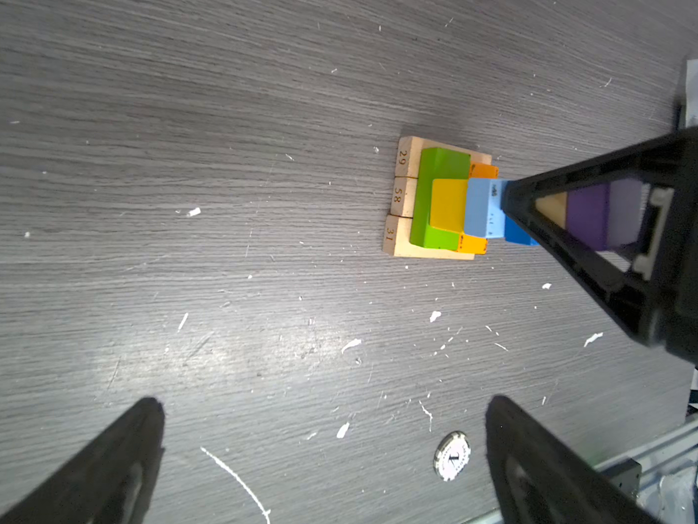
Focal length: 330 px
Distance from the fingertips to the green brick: 16.7 centimetres.
